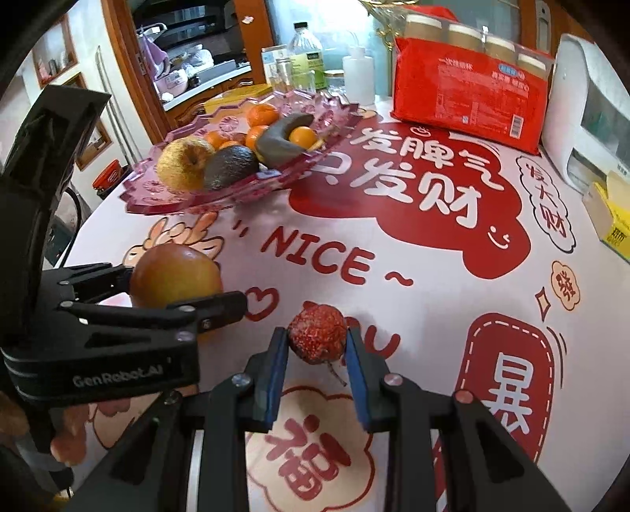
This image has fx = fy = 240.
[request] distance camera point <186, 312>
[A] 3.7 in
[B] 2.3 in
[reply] [A]
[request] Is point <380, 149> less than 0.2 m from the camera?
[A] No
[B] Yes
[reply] [A]
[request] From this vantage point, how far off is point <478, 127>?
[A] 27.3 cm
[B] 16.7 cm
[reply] [A]
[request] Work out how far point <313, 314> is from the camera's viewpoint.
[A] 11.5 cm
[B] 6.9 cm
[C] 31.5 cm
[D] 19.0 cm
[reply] [A]
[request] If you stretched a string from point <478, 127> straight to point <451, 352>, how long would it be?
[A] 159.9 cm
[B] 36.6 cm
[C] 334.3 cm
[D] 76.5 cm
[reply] [B]
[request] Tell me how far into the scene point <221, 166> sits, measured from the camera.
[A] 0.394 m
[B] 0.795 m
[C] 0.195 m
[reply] [C]
